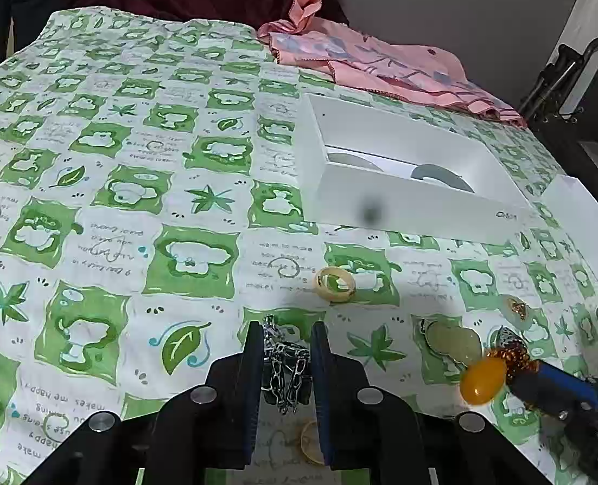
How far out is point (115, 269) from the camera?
14.7 centimetres

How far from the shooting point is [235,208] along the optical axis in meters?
0.196

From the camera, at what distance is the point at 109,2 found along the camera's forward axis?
416 millimetres

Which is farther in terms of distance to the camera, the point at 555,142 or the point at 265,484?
the point at 555,142

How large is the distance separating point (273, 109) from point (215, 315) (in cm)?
21.8

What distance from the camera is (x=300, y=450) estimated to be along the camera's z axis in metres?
0.116

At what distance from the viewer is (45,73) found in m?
0.269

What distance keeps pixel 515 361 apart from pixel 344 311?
11.0cm

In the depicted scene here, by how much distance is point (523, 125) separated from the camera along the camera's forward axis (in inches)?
21.89

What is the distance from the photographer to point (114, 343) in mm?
123

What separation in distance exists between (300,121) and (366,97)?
0.186 m

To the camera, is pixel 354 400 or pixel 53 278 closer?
pixel 354 400

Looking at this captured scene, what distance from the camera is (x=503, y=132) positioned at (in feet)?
1.584

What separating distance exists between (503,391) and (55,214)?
0.283 m

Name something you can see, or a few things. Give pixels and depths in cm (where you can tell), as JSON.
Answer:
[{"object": "tablecloth", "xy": [79, 214], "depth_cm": 16.0}, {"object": "silver chain", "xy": [284, 367]}]

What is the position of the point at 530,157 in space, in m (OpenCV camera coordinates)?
(0.394, -0.145, 0.453)

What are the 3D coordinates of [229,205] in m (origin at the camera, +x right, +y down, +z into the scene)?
(-0.041, -0.022, 0.197)

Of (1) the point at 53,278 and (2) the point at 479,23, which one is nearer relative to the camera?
(1) the point at 53,278
